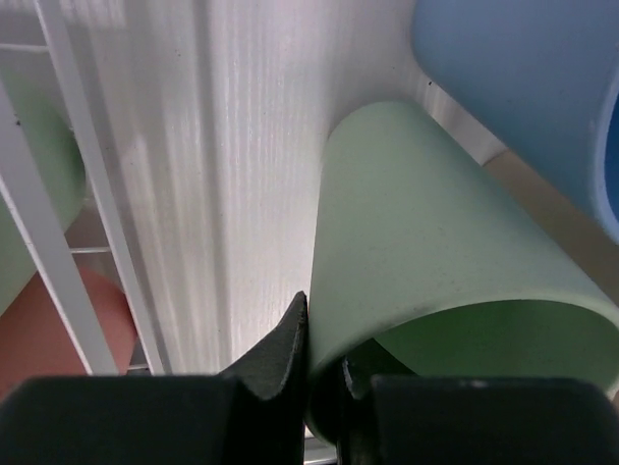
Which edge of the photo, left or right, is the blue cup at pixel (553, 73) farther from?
Left
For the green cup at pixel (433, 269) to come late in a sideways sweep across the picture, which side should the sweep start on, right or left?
Left
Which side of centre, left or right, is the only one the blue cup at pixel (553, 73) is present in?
Right
